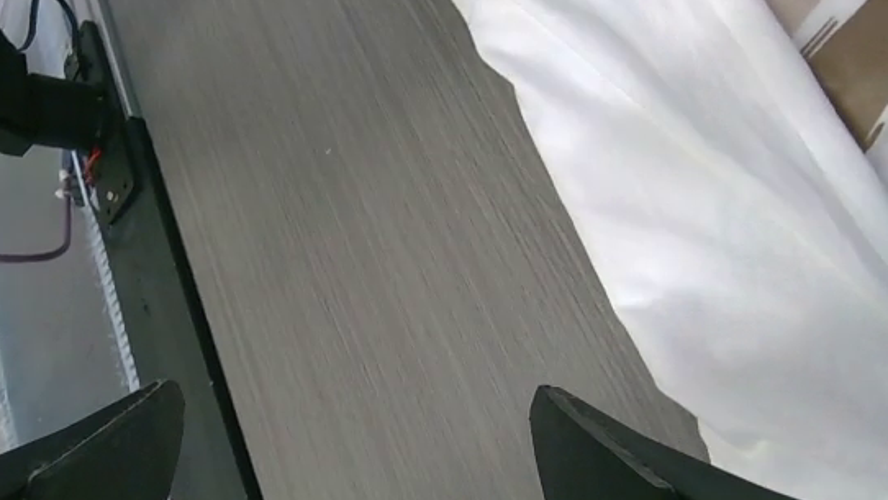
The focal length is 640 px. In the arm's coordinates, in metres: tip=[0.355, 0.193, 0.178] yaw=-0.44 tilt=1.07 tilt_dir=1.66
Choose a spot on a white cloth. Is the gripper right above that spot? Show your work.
White cloth: pixel (726, 202)
Where the gripper would land: (625, 362)
Gap right in the picture ≈ 0.040 m
Gap up in the picture ≈ 0.063 m
Picture right, in the arm's axes = (cos(yaw), sin(yaw)) = (cos(-0.44), sin(-0.44)) = (0.905, -0.426)
Picture up, in the arm's axes = (-sin(yaw), cos(yaw)) = (0.426, 0.905)
Move = gap right * picture right + gap up * picture up = 0.040 * (0.905, -0.426) + 0.063 * (0.426, 0.905) = (0.063, 0.040) m
Goal = tip + move = (0.355, 0.193) + (0.063, 0.040) = (0.418, 0.233) m
Length of the move = sqrt(0.063^2 + 0.040^2) = 0.075 m
Lined up (within 0.02 m)? 0.075 >= 0.02, so no
